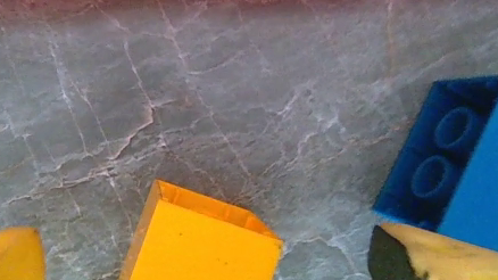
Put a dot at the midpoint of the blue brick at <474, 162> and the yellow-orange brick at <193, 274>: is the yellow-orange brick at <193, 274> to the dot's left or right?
left
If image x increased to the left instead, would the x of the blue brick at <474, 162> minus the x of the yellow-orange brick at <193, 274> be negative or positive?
negative
